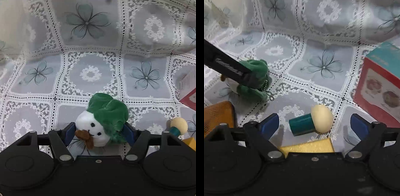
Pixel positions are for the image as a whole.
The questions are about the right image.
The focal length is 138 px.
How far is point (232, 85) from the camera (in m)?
0.177
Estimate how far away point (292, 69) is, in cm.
26.9
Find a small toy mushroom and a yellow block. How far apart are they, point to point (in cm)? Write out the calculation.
Small toy mushroom: pixel (312, 122), depth ≈ 17.1 cm
Yellow block: pixel (309, 146), depth ≈ 13.6 cm
Gap across the image ≈ 1.8 cm
Depth gap = 17.1 − 13.6 = 3.5 cm
Distance = √(gap across the image² + depth gap²) = √(1.8² + 3.5²) = 3.9 cm
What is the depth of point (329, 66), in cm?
27.8
